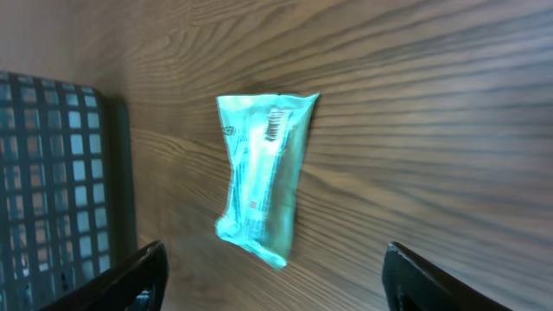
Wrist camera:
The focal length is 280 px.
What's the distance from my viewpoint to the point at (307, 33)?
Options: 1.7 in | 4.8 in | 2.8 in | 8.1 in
8.1 in
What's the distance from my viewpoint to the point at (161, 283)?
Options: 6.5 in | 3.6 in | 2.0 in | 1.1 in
3.6 in
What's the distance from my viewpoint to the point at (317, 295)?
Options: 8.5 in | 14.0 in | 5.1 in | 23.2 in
8.5 in
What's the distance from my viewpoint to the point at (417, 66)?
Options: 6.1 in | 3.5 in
6.1 in
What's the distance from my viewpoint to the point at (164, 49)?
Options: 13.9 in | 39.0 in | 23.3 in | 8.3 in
13.9 in
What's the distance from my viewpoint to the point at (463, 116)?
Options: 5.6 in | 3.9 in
5.6 in
